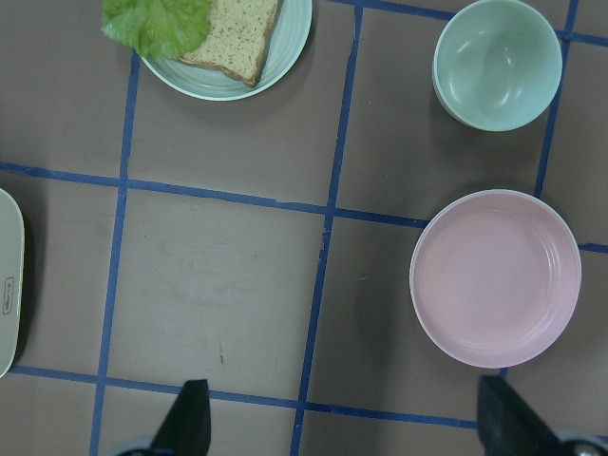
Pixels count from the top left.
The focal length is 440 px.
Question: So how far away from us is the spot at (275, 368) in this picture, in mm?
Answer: Roughly 534 mm.

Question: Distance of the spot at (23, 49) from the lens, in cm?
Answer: Roughly 49.4 cm.

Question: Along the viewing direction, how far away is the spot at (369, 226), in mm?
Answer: Approximately 525 mm.

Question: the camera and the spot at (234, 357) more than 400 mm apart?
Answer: Yes.

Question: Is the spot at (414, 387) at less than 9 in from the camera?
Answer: No.

